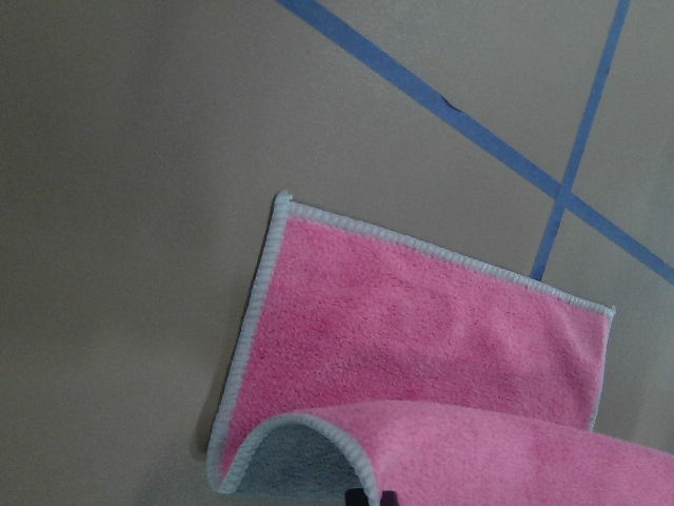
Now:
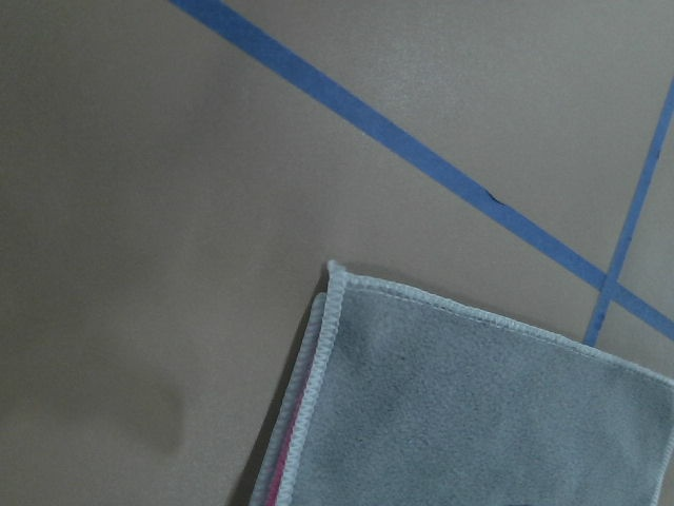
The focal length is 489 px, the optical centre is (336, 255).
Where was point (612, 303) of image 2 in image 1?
[567, 211]
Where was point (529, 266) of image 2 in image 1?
[485, 172]
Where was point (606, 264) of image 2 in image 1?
[560, 173]
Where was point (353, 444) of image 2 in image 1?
[321, 334]
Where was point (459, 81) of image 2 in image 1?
out of view
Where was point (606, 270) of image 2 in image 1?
[560, 179]
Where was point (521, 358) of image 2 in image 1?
[480, 260]
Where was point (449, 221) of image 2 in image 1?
[406, 124]
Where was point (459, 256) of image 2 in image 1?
[417, 159]
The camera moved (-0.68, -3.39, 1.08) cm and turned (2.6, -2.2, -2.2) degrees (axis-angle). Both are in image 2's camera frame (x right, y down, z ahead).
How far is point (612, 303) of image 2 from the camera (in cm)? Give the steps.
Match in image 1: (567, 211)
Lens distortion: small
Corrected for the turn = (567, 211) rotated by (-2.6, 2.2, 2.2) degrees = (591, 242)
Shift in y = 242 − 303 = -61 px
Pixels from centre = 242 − 255 = -13 px
Depth = (focal length × move down − pixels from centre × move ahead) / shift = (489 × (-3.39) − (-13) × 1.08) / (-61) = (-1657.71 − (-14.04)) / (-61) = -1643.67 / (-61) = 26.9 cm
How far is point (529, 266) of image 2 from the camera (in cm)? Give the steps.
Match in image 1: (485, 172)
Lens distortion: small
Corrected for the turn = (485, 172) rotated by (-2.6, 2.2, 2.2) degrees = (507, 200)
Shift in y = 200 − 266 = -66 px
Pixels from centre = 200 − 255 = -55 px
Depth = (focal length × move down − pixels from centre × move ahead) / shift = (489 × (-3.39) − (-55) × 1.08) / (-66) = (-1657.71 − (-59.4)) / (-66) = -1598.31 / (-66) = 24.2 cm
